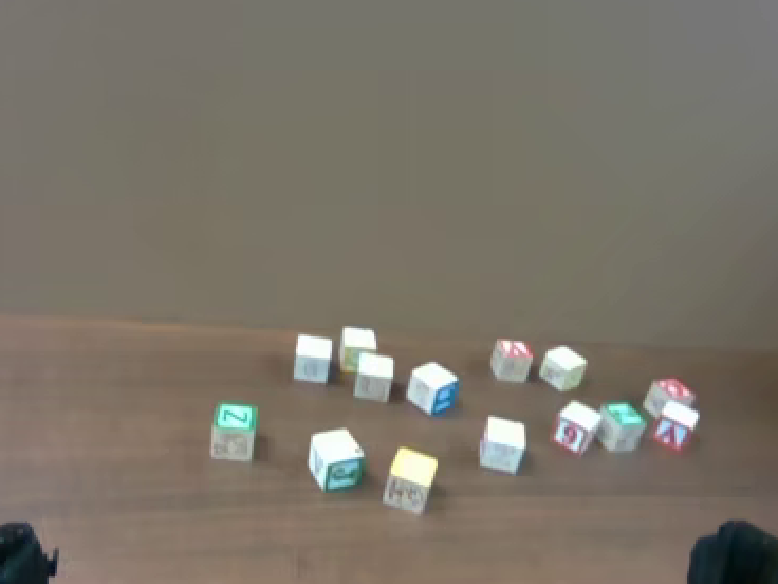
Along the horizontal axis, is the end effector left of the plain cube at (332, 453)?
No

In image coordinates, is the end effector's position right of the yellow-faced cube at (413, 464)?
No

